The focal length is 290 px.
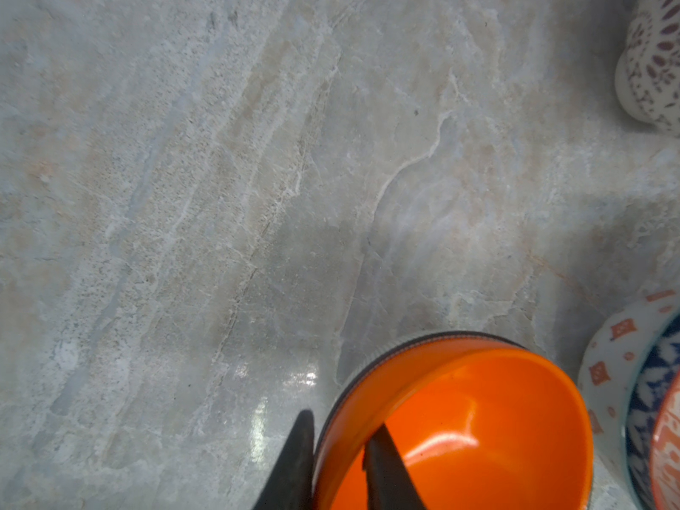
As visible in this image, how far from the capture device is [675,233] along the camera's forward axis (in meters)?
0.175

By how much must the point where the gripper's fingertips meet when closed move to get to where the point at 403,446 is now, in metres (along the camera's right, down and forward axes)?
(0.029, 0.026, 0.031)

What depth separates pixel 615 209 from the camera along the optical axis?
0.566 ft

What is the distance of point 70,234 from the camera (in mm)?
156

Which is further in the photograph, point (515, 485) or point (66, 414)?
point (66, 414)

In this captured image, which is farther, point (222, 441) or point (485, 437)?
point (222, 441)

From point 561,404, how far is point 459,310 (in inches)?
2.67

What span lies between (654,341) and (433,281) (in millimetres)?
92

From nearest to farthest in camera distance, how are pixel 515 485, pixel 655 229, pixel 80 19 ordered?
pixel 515 485 → pixel 80 19 → pixel 655 229

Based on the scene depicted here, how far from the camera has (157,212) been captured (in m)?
0.158

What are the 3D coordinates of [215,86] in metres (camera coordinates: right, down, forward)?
(-0.068, -0.086, 0.158)

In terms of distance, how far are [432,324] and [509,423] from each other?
0.196ft

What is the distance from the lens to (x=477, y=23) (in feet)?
0.540

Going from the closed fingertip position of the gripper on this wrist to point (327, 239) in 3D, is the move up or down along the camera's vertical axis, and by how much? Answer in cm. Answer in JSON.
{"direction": "up", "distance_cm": 6.1}

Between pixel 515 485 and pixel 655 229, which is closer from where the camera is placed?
pixel 515 485

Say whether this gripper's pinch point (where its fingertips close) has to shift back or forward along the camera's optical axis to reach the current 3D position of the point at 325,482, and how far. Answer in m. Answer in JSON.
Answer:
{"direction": "back", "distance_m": 0.019}

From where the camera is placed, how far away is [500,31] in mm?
166

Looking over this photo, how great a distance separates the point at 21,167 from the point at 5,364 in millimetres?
102

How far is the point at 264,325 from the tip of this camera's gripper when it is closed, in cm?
8.3

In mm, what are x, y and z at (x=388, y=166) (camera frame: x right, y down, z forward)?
(28, -47, 164)

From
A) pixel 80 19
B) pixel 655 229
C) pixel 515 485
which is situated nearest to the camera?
pixel 515 485

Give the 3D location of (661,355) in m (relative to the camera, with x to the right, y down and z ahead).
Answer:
(0.127, 0.037, 0.112)

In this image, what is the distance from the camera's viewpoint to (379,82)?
0.163 meters

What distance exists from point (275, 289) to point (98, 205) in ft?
0.345

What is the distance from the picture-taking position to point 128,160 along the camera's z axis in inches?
6.16

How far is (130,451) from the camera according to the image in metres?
0.161

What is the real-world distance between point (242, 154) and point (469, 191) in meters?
0.131
